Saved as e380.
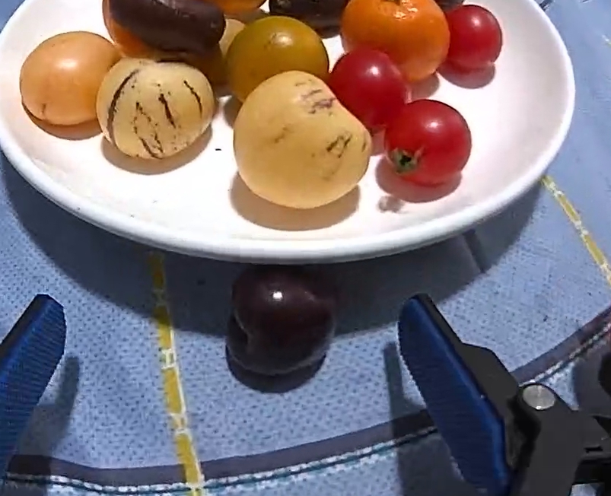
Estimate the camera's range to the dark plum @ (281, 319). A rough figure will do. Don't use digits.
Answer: Four inches.
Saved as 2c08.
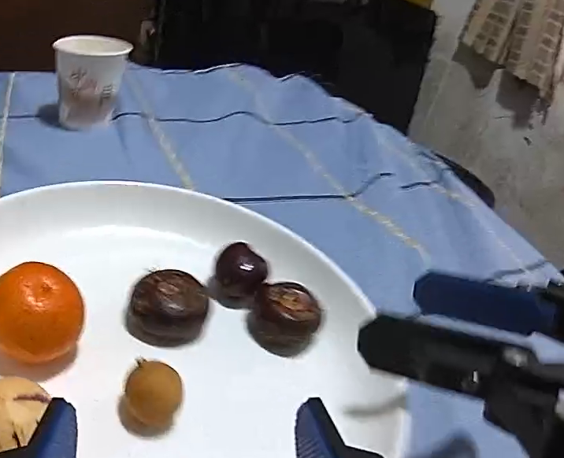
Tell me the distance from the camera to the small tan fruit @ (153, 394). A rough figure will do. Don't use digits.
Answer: Seven inches.
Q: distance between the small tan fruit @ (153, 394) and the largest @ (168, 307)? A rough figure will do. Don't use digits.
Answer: Two inches.
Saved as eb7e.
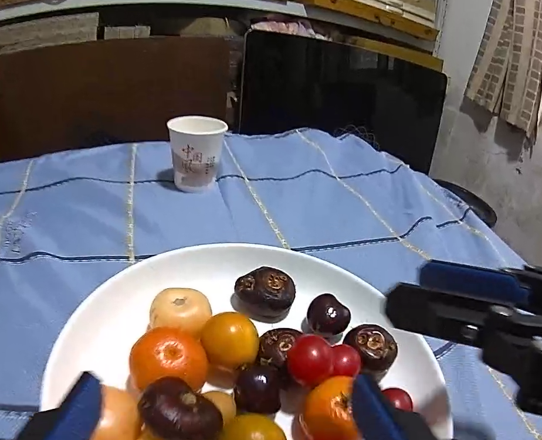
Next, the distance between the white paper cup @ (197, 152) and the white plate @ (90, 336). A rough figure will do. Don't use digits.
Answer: Ten inches.
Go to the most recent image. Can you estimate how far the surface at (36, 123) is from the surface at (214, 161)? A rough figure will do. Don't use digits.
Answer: Thirty-seven inches.
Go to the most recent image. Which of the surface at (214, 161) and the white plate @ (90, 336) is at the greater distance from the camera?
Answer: The surface at (214, 161).
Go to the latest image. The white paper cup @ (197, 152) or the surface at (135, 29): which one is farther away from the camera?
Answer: The surface at (135, 29).
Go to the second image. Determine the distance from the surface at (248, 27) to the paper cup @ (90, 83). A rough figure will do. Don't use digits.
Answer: Thirty-nine inches.
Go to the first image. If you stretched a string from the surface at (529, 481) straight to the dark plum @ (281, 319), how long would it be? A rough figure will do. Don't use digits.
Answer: Three inches.
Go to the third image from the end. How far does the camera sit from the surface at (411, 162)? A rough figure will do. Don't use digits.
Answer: Six inches.
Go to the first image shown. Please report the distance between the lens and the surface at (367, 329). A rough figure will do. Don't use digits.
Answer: Six inches.
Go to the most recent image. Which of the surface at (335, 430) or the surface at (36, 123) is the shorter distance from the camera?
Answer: The surface at (335, 430).
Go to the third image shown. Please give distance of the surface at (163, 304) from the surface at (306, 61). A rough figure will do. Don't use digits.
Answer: Forty-seven inches.
